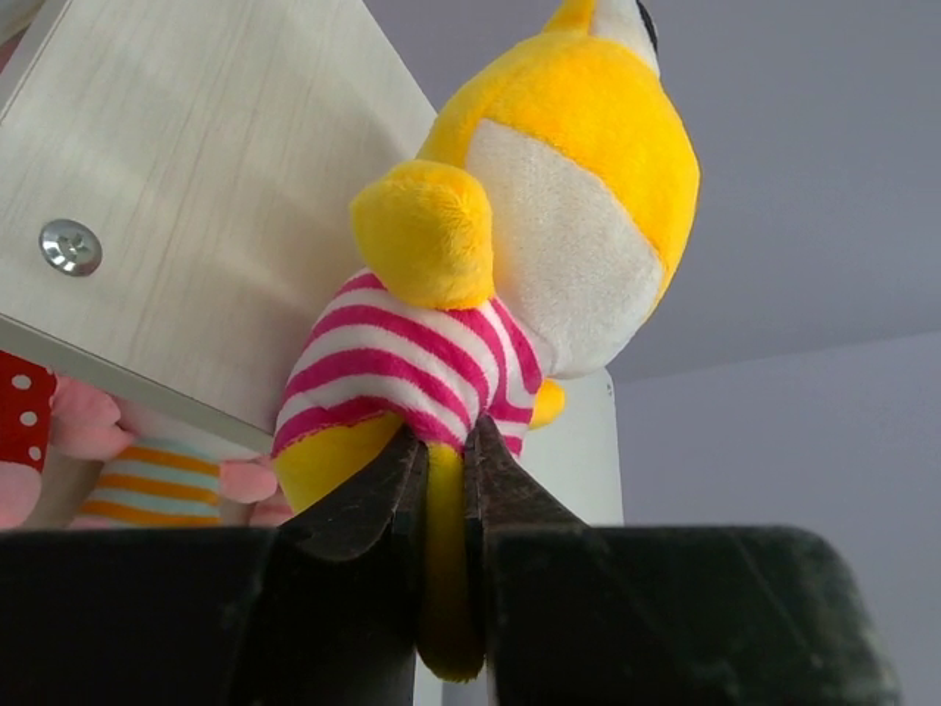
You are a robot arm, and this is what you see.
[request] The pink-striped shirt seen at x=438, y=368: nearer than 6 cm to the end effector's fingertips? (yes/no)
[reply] yes
